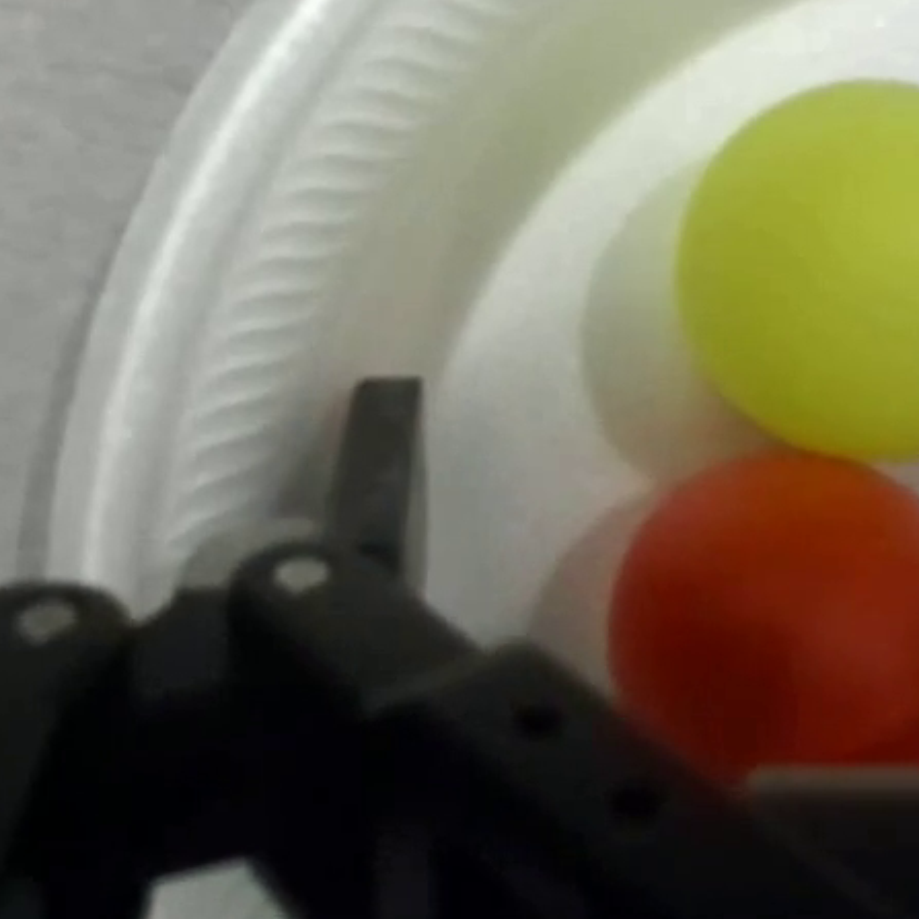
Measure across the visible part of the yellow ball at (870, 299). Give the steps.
Actual size ~ 3.8 cm
Edge pixels: (859, 457), (886, 82)
Apparent size = sqrt((886 - 859)**2 + (457 - 82)**2) = 376 px
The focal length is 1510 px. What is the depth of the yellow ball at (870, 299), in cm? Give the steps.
Depth = focal length * actual size / apparent size = 1510 * 3.8 / 376 = 15.3 cm
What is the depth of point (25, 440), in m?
0.174
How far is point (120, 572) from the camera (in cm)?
15.0
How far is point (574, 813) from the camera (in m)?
0.086
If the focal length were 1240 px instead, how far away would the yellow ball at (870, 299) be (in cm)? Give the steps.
Depth = focal length * actual size / apparent size = 1240 * 3.8 / 376 = 12.5 cm
